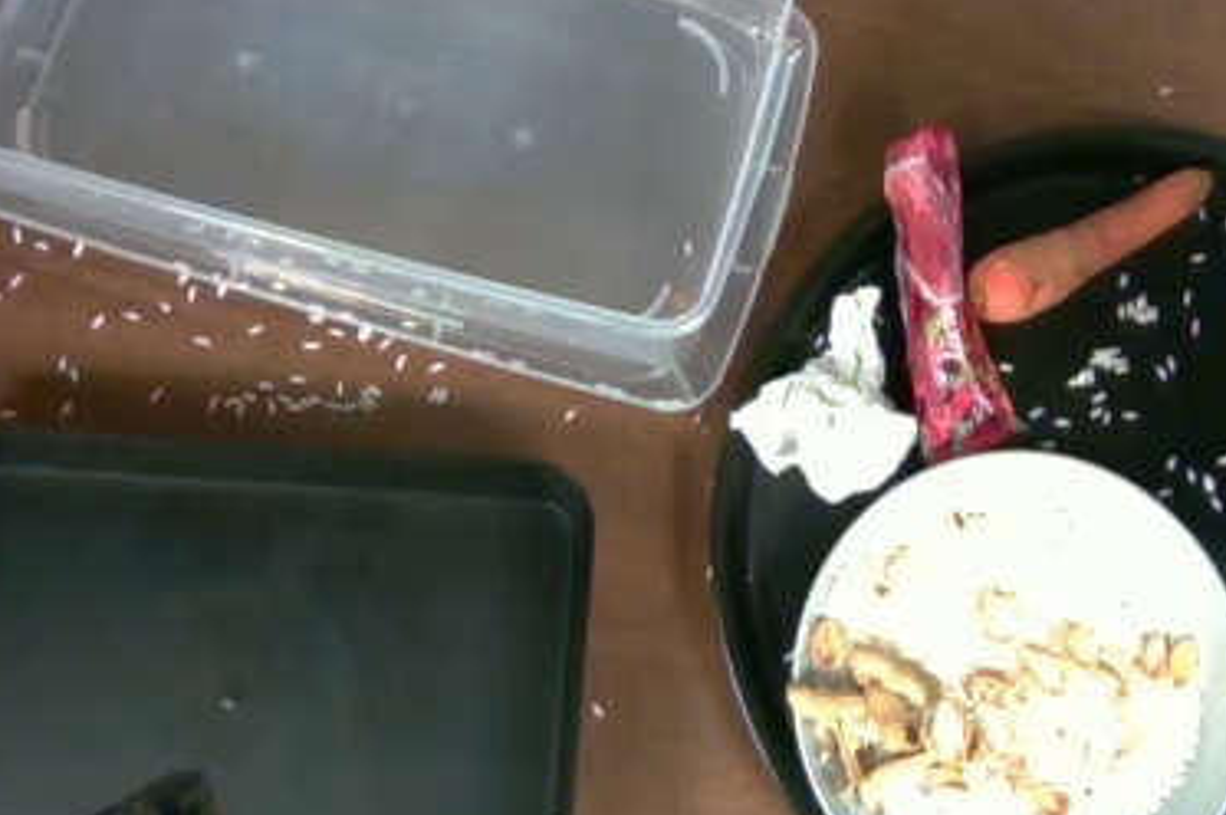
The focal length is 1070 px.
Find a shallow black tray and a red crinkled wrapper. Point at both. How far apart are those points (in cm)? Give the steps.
Shallow black tray: pixel (100, 612), depth ≈ 40.5 cm
Red crinkled wrapper: pixel (961, 399), depth ≈ 43.6 cm
Offset in the image plane ≈ 34.5 cm
Depth offset = 43.6 - 40.5 = 3.1 cm
Straight-line distance = √(offset in the image plane² + depth offset²) = √(34.5² + 3.1²) = 34.6 cm
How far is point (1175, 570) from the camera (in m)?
0.438
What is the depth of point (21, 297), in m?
0.422
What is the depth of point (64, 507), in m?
0.409
